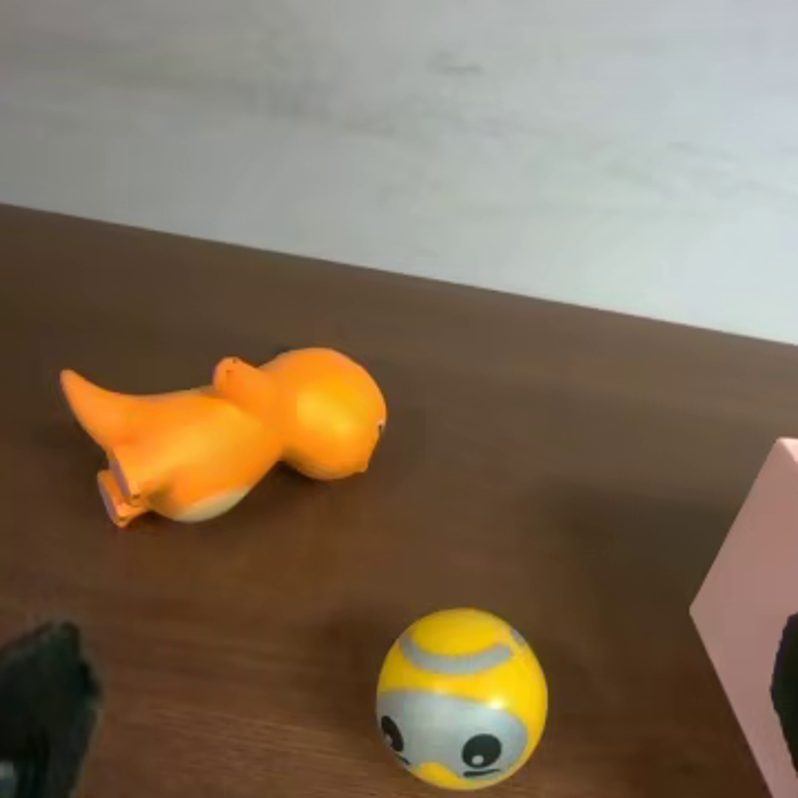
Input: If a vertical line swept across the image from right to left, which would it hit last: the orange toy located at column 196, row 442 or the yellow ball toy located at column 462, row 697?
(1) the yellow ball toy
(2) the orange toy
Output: 2
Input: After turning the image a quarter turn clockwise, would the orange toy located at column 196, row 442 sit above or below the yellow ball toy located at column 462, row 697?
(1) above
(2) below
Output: 1
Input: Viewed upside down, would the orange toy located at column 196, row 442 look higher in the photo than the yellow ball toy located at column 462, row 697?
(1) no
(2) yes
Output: 1
